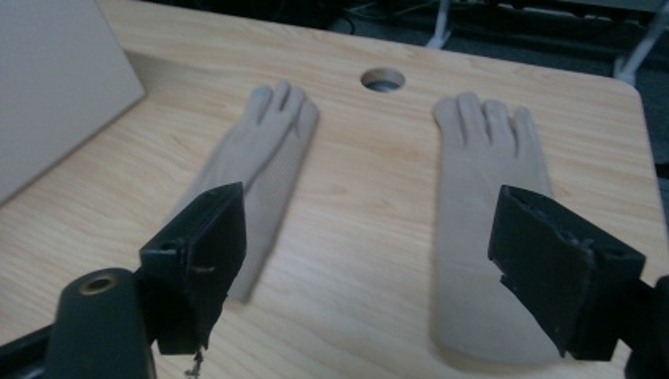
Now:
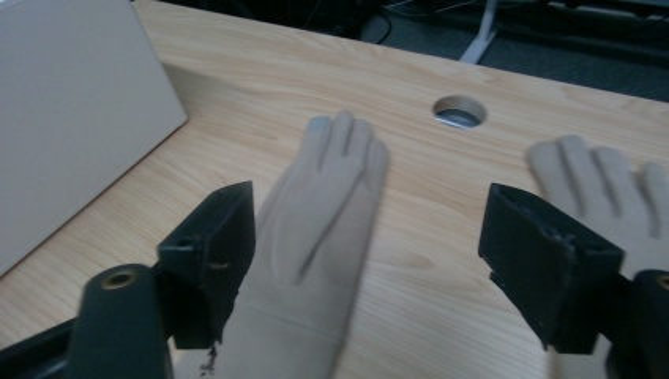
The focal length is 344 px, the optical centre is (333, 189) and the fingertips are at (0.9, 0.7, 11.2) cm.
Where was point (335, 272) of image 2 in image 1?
[266, 197]
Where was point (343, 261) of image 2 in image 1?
[273, 190]
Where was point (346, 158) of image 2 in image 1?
[280, 115]
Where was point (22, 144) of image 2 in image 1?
out of view
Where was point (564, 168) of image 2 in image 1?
[458, 116]
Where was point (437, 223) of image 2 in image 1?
[356, 162]
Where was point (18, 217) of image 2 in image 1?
out of view
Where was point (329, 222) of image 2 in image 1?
[263, 163]
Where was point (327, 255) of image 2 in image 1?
[260, 186]
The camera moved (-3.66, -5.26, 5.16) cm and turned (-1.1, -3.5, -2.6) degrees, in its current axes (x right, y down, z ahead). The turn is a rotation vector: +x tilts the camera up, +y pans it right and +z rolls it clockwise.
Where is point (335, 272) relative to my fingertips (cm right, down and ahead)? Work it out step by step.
In image 1: (266, 197)
Lens distortion: small
With the camera's turn undone = (266, 197) rotated by (1.1, 3.5, 2.6) degrees = (287, 188)
Disparity in y = 188 - 272 = -84 px
Pixels from centre = 188 - 189 = -1 px
Depth = (focal length * move down - pixels from centre * move ahead) / disparity = (344 * (-5.26) - (-1) * 5.16) / (-84) = (-1809.44 - (-5.16)) / (-84) = -1804.28 / (-84) = 21.5 cm
Right of the camera = (x - centre x) * depth / focal length = (335 - 333) * 21.5 / 344 = 0.1 cm
Down from the camera = (y - centre y) * depth / focal length = (272 - 189) * 21.5 / 344 = 5.2 cm
Offset = (right, down, depth) - fingertips = (0.1, 5.2, 21.5) - (0.9, 0.7, 11.2) = (-0.8, 4.5, 10.3) cm
If I closed now, would that point be between the fingertips? no
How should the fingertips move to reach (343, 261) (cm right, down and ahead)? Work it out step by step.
In image 1: (273, 190)
Lens distortion: small
With the camera's turn undone = (273, 190) rotated by (1.1, 3.5, 2.6) degrees = (295, 181)
Disparity in y = 181 - 261 = -80 px
Pixels from centre = 181 - 189 = -8 px
Depth = (focal length * move down - pixels from centre * move ahead) / disparity = (344 * (-5.26) - (-8) * 5.16) / (-80) = (-1809.44 - (-41.28)) / (-80) = -1768.16 / (-80) = 22.1 cm
Right of the camera = (x - centre x) * depth / focal length = (343 - 333) * 22.1 / 344 = 0.6 cm
Down from the camera = (y - centre y) * depth / focal length = (261 - 189) * 22.1 / 344 = 4.6 cm
Offset = (right, down, depth) - fingertips = (0.6, 4.6, 22.1) - (0.9, 0.7, 11.2) = (-0.3, 3.9, 10.9) cm
If I closed now, would that point be between the fingertips? no
